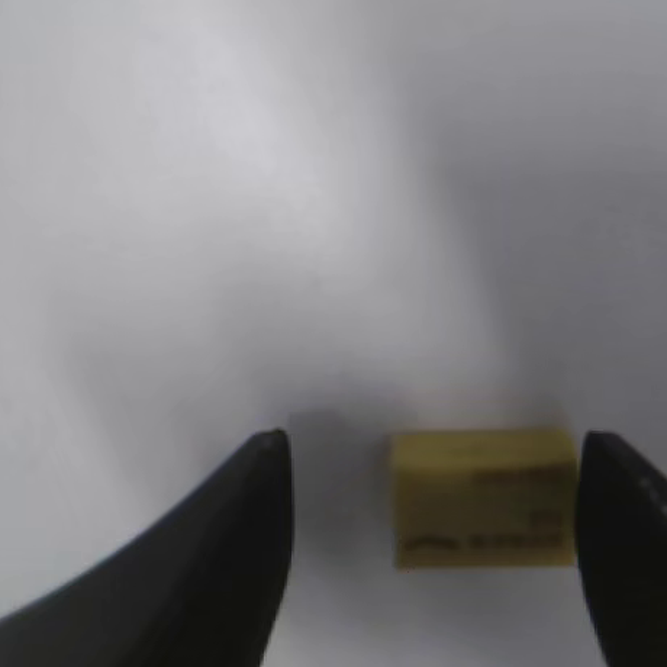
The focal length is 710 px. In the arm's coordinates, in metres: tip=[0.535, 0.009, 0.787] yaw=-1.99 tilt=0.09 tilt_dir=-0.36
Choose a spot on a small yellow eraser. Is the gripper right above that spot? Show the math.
Small yellow eraser: pixel (479, 498)
Where the gripper would land: (433, 490)
Offset right in the image ≈ 0.008 m
Offset up in the image ≈ -0.001 m
Image right, in the arm's axes = (cos(yaw), sin(yaw)) = (cos(-1.99), sin(-1.99)) = (-0.407, -0.913)
Image up, in the arm's axes = (-sin(yaw), cos(yaw)) = (0.913, -0.407)
Move = offset right × image right + offset up × image up = 0.008 × (-0.407, -0.913) + (-0.001) × (0.913, -0.407) = (-0.004, -0.007) m
Target = tip + move = (0.535, 0.009) + (-0.004, -0.007) = (0.531, 0.002) m
Length of the move = √((-0.004)² + (-0.007)²) = 0.008 m
Lined up (within 0.02 m)? 0.008 < 0.02, so yes
